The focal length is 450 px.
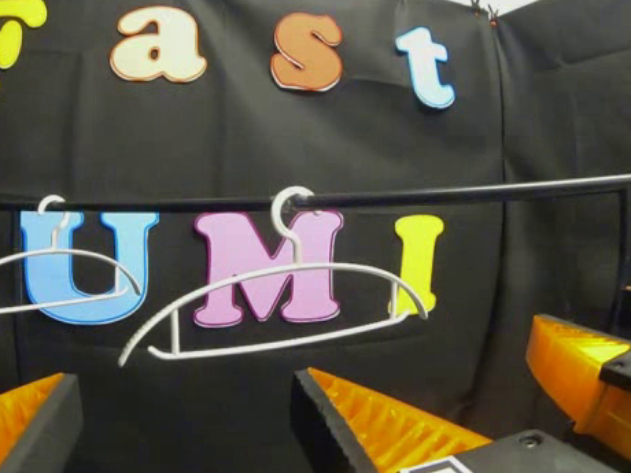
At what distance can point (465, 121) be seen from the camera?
1.255 meters

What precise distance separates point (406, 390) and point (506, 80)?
3.688 ft

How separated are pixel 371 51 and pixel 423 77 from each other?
7.10 inches

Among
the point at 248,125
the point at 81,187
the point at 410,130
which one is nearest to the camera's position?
the point at 81,187

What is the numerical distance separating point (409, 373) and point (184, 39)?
3.879ft

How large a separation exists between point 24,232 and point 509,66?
5.076 ft

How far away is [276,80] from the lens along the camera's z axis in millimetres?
1043

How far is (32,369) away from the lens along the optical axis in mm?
825

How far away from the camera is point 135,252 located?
92.1cm

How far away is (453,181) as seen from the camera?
4.025 feet

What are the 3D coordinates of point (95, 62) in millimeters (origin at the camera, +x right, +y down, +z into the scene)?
(-510, -473, 871)

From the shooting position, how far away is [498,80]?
131.6cm

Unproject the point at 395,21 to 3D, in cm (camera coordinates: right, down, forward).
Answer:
(28.8, -70.9, 117.5)

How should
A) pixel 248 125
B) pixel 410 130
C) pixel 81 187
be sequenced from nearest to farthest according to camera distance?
pixel 81 187, pixel 248 125, pixel 410 130

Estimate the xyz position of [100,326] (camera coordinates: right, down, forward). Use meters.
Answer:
(-0.463, 0.247, 0.883)

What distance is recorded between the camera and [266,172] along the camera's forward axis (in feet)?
3.411

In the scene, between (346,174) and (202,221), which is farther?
(346,174)

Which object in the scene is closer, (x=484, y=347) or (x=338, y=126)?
(x=338, y=126)

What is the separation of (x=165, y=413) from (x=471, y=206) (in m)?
1.024

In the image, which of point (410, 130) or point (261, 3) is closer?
point (261, 3)

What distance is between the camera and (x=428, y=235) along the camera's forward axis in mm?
1178

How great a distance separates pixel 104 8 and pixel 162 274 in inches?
30.80

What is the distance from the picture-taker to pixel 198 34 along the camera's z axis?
971 millimetres
